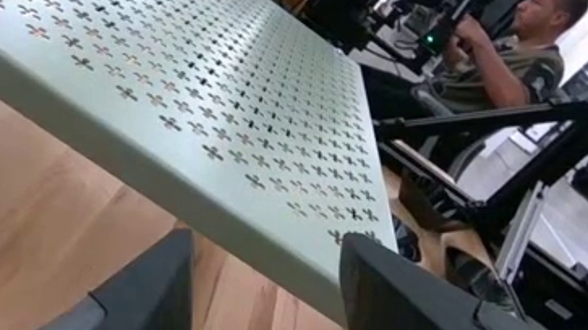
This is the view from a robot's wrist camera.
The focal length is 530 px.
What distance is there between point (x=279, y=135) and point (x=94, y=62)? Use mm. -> 80 mm
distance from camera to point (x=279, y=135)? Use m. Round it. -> 0.21 m
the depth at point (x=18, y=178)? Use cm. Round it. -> 30 cm
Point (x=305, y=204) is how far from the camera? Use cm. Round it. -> 18 cm
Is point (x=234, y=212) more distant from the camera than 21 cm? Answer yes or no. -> No
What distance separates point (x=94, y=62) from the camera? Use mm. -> 157 mm
